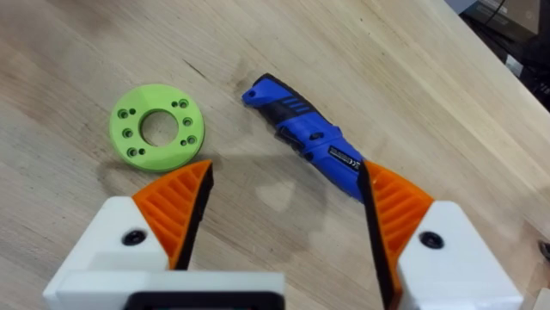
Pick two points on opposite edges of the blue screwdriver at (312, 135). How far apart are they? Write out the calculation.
Actual size ≈ 4.6 cm
Opposite edges: (299, 152), (327, 119)
Apparent size = √((327 - 299)² + (152 - 119)²) = 43 px
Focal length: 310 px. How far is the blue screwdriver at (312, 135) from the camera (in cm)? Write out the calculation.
Depth = focal length × actual size / apparent size = 310 × 4.6 / 43 = 33.2 cm
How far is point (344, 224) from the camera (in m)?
0.39
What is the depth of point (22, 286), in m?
0.29
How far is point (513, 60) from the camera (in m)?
1.45
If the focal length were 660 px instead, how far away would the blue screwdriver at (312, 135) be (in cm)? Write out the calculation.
Depth = focal length × actual size / apparent size = 660 × 4.6 / 43 = 70.6 cm
